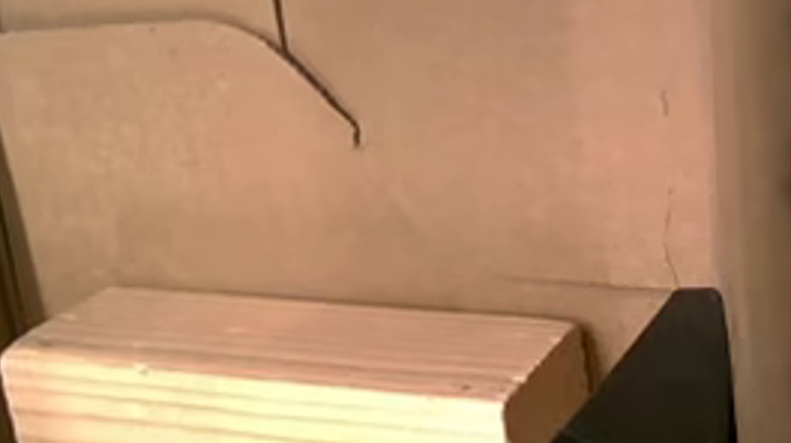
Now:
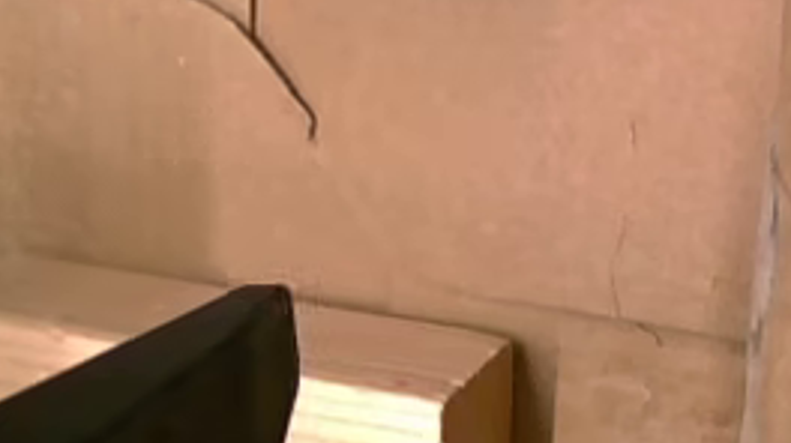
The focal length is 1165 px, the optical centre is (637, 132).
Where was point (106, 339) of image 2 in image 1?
[186, 369]
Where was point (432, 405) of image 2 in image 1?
[494, 405]
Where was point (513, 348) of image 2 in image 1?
[580, 332]
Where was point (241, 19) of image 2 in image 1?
[271, 37]
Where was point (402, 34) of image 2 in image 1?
[425, 33]
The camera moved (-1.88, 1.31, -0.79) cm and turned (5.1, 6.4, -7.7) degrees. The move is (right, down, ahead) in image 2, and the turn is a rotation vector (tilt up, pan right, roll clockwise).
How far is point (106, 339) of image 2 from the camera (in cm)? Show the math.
Match in image 1: (186, 369)
Lens distortion: small
Without the rotation = (186, 369) rotated by (-5.1, -6.4, 7.7) degrees = (-20, 418)
Disparity in x = -20 - 106 = -126 px
Pixels from centre = -20 - 637 = -657 px
Depth = (focal length × move right - pixels from centre × move ahead) / disparity = (1165 × (-1.88) - (-657) × (-0.79)) / (-126) = (-2190.2 - 519.03) / (-126) = -2709.23 / (-126) = 21.5 cm
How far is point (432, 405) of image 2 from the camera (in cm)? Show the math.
Match in image 1: (494, 405)
Lens distortion: small
Without the rotation = (494, 405) rotated by (-5.1, -6.4, 7.7) degrees = (310, 492)
Disparity in x = 310 - 432 = -122 px
Pixels from centre = 310 - 637 = -327 px
Depth = (focal length × move right - pixels from centre × move ahead) / disparity = (1165 × (-1.88) - (-327) × (-0.79)) / (-122) = (-2190.2 - 258.33) / (-122) = -2448.53 / (-122) = 20.1 cm
